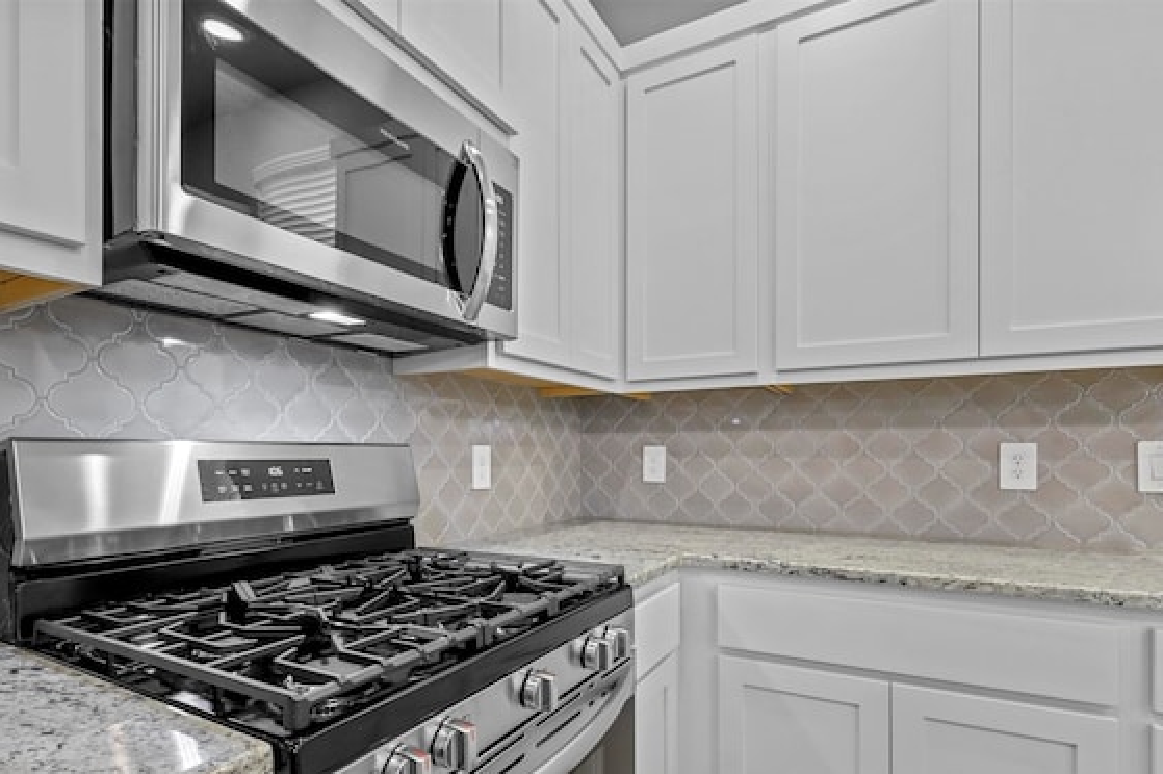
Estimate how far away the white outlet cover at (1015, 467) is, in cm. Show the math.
Edges: (1017, 442), (1017, 491)
Real size ≈ 12.9 cm
Size in pixels = 491 - 442 = 49 px
Focal length ≈ 690 px
Distance = focal length * real size / size in pixels = 690 * 12.9 / 49 = 181.7 cm
